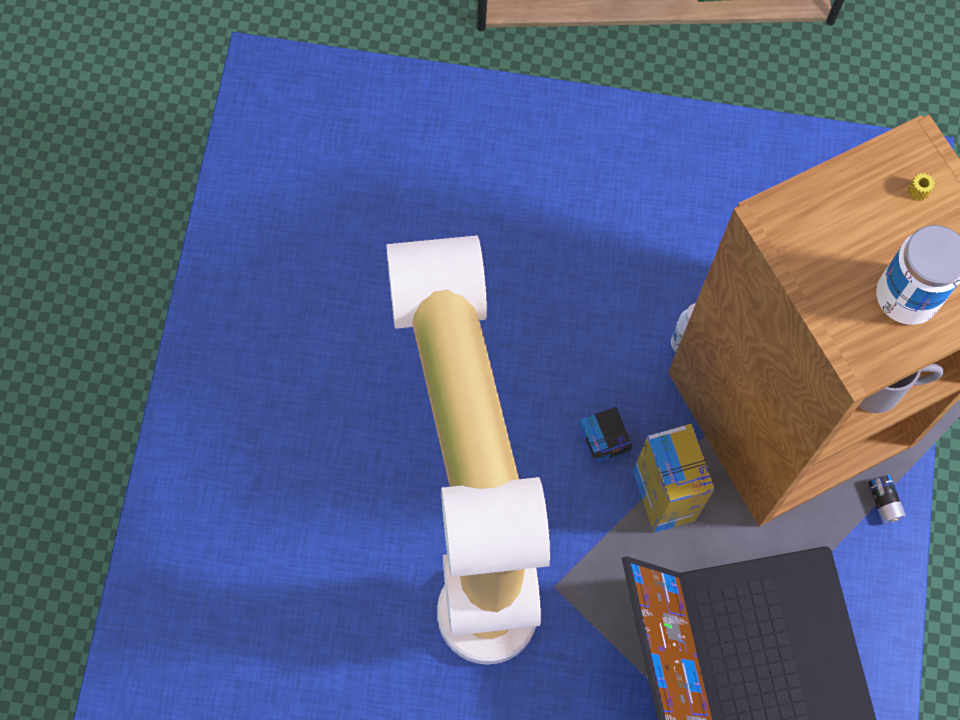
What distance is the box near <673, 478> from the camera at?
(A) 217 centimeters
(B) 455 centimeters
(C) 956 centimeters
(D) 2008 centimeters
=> (A)
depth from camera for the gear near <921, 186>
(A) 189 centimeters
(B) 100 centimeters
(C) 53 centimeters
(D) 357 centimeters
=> (A)
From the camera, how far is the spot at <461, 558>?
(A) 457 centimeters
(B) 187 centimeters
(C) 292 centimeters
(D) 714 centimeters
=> (B)
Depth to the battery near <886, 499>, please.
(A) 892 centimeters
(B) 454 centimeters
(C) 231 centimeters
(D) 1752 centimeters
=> (C)
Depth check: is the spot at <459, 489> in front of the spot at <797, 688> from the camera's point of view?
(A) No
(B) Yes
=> (B)
